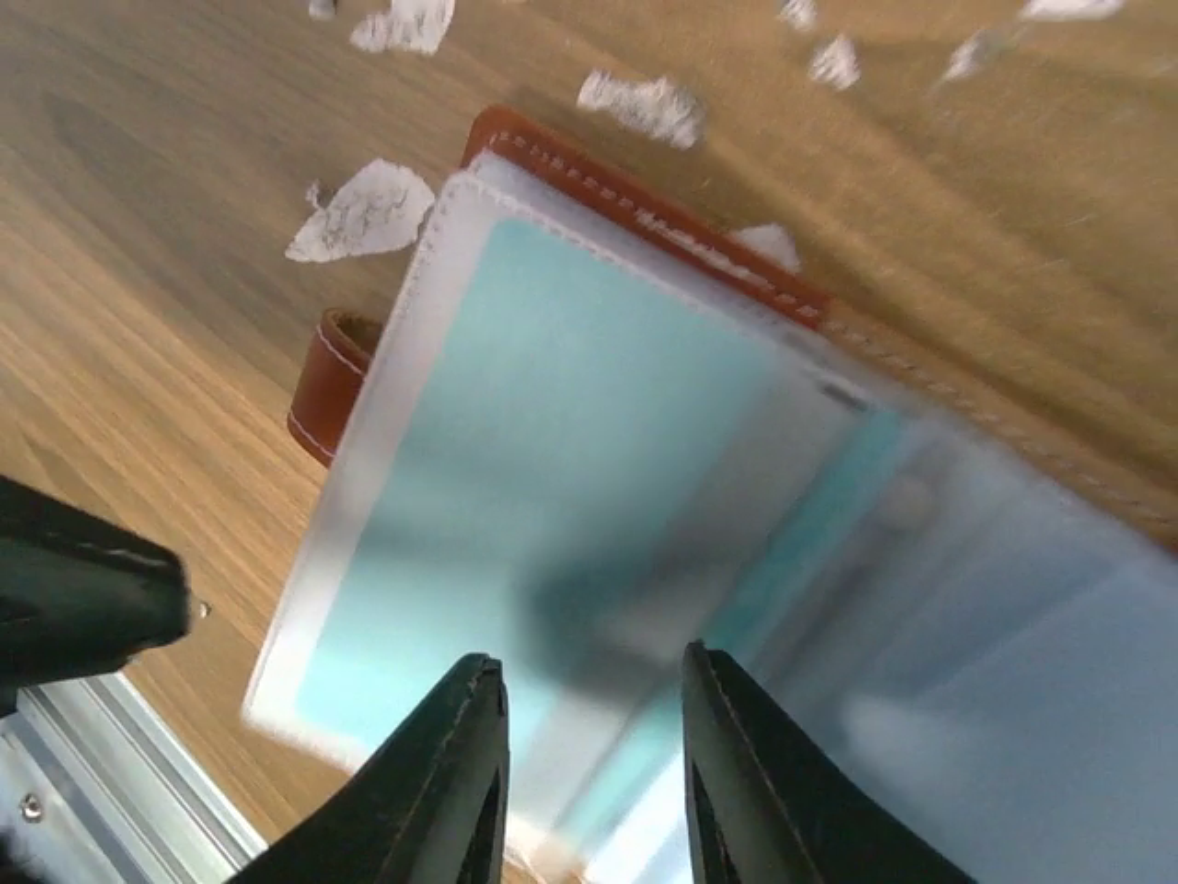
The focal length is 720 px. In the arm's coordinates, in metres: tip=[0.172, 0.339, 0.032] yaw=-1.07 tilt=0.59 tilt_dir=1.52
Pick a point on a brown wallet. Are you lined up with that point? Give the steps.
Brown wallet: at (345, 339)
Where the gripper would land: (609, 680)
Offset right in the image ~ -0.051 m
Offset up in the image ~ 0.047 m
Image right, in the arm's axes = (cos(yaw), sin(yaw)) = (cos(-1.07), sin(-1.07)) = (0.480, -0.877)
Image up, in the arm's axes = (-sin(yaw), cos(yaw)) = (0.877, 0.480)
Move = offset right * image right + offset up * image up = -0.051 * (0.480, -0.877) + 0.047 * (0.877, 0.480) = (0.017, 0.067) m
New position = tip + move = (0.172, 0.339) + (0.017, 0.067) = (0.189, 0.406) m
Length of the move = sqrt(0.017**2 + 0.067**2) = 0.069 m
Lined up (within 0.02 m)? 0.069 >= 0.02, so no
